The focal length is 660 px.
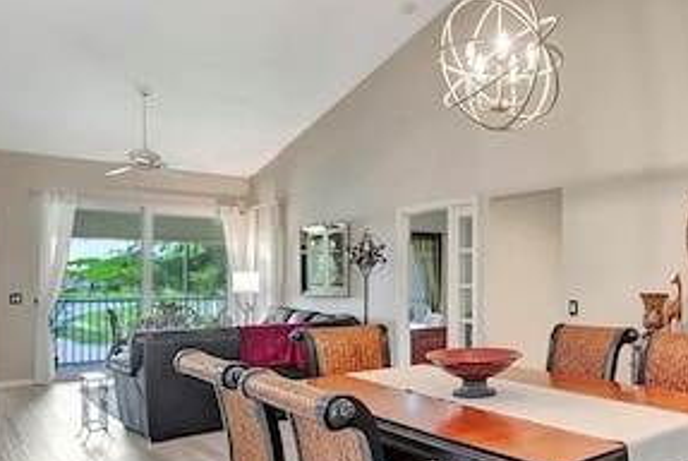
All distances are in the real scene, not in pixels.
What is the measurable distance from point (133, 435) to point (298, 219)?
355cm

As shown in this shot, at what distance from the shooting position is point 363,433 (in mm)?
1444

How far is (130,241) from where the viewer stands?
9.78m

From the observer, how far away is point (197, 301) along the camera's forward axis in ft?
33.1

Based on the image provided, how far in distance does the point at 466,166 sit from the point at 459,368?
367cm

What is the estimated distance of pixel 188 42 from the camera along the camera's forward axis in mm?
6193

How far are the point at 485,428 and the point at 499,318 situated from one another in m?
3.83

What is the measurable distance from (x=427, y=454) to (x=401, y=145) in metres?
4.91

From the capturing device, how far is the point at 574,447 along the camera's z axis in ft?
5.06

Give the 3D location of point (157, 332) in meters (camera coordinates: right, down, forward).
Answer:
(-1.41, 0.84, 5.77)

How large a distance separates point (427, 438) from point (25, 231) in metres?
8.18

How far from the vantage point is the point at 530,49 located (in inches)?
94.3

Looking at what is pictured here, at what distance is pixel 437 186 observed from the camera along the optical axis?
6.07 meters

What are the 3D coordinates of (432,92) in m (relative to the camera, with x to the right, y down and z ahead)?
(0.85, -1.25, 6.11)

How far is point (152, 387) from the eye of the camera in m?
5.46

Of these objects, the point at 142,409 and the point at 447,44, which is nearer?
the point at 447,44

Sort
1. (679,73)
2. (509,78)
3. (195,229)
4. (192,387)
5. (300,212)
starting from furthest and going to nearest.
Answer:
(195,229) → (300,212) → (192,387) → (679,73) → (509,78)

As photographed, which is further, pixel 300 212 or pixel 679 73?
pixel 300 212

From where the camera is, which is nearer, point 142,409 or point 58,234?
point 142,409

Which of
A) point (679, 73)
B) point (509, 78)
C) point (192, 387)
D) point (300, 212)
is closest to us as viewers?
point (509, 78)

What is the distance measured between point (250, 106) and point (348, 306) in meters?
2.37

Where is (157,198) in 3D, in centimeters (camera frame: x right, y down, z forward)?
(-232, -39, 969)

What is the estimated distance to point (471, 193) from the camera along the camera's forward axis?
563 centimetres
